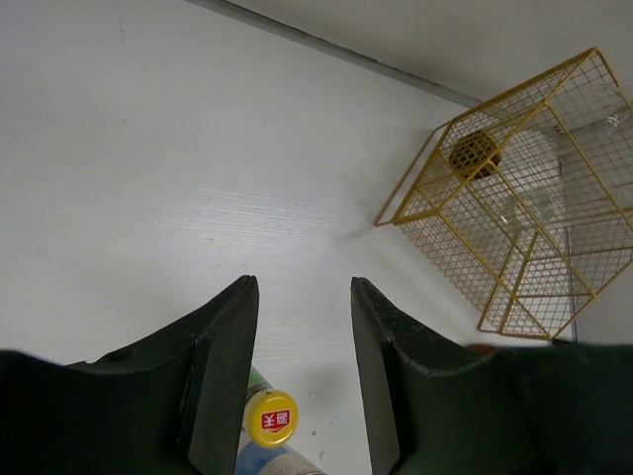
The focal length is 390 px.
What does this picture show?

It shows your two dark gripper fingers over a pale surface, with a wire rack on the right and a container with a round end near the fingers.

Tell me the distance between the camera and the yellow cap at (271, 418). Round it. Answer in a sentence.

Looking through the camera, the yellow cap at (271, 418) is about 23 cm away.

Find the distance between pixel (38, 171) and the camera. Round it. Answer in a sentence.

Relative to the camera, pixel (38, 171) sits at a depth of 34 cm.

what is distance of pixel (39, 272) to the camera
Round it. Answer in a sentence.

From the lens, pixel (39, 272) is about 33 cm away.

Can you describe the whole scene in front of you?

You are looking at a pale, mostly empty surface, with your dark gripper fingers at the bottom of the view. On the right is a wire-mesh rack with a round brown object seen through its mesh. Near your fingers lie a container with a round end bearing a red label, and part of a bluish-grey object.

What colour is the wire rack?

The wire rack is yellow-gold.

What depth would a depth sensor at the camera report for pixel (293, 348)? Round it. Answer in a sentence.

Pixel (293, 348) is at a depth of 45 cm.

